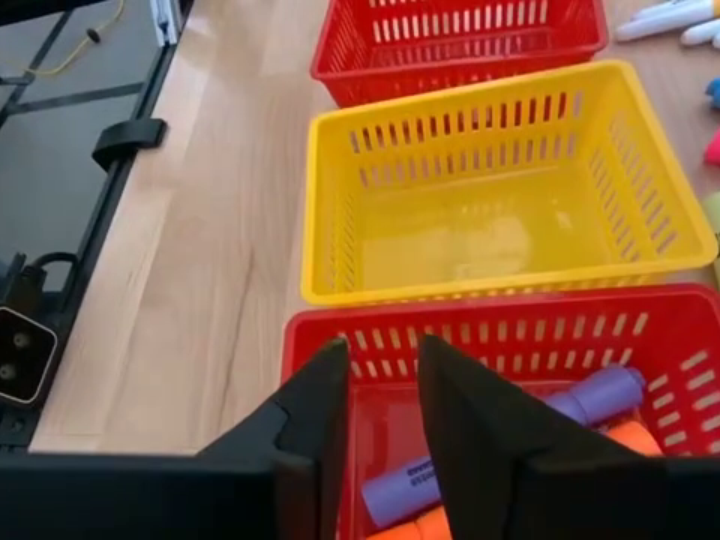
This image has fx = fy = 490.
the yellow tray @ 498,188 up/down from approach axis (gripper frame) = 0.005 meters up.
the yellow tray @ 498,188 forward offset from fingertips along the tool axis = 0.171 meters.
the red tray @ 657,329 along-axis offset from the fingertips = 0.063 meters.
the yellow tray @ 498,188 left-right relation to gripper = Right.
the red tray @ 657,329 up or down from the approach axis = Down.
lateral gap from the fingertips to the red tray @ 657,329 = 0.108 meters to the right.
